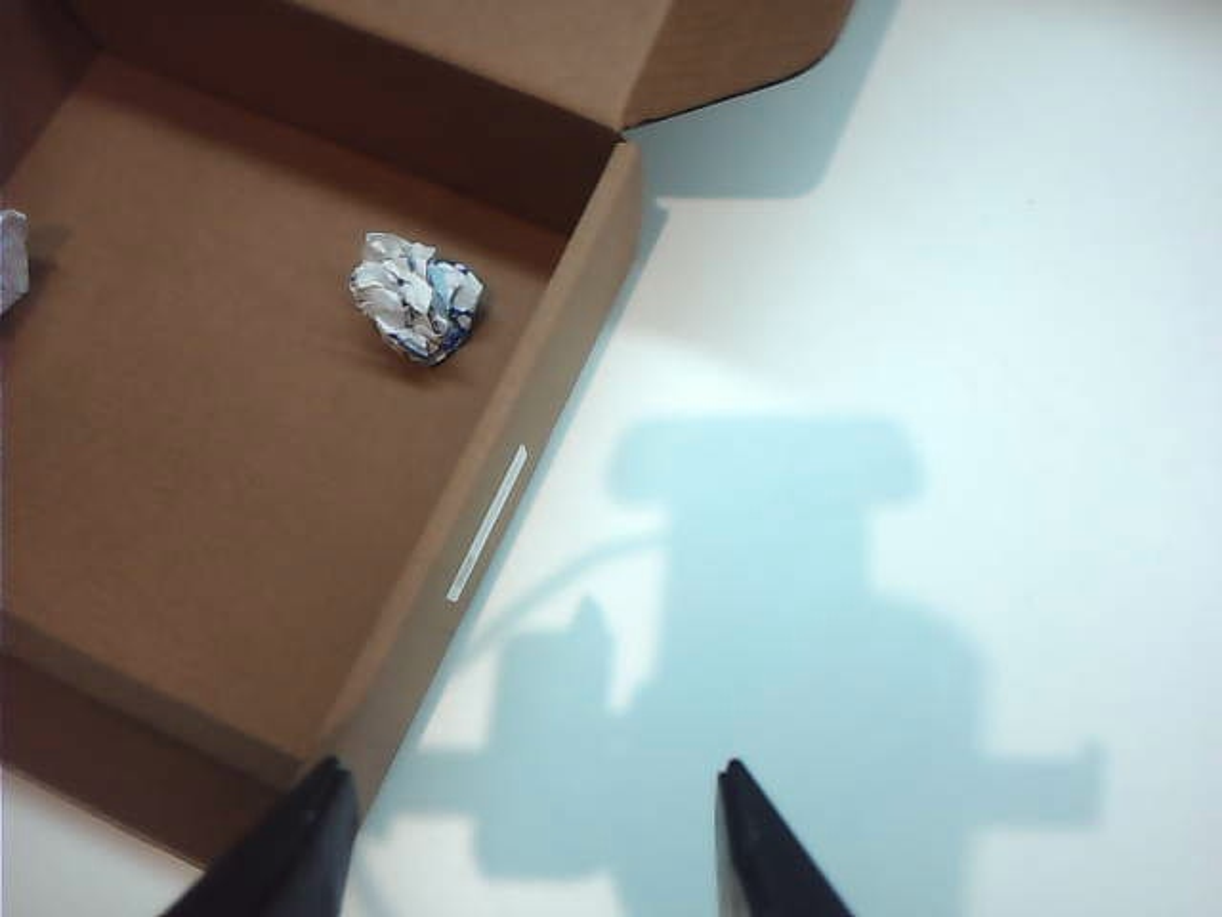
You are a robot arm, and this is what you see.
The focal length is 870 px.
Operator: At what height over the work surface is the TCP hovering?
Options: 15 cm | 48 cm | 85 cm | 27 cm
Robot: 15 cm
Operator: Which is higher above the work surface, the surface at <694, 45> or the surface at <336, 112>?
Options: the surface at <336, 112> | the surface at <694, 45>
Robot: the surface at <694, 45>
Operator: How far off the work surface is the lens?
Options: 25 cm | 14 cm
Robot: 25 cm
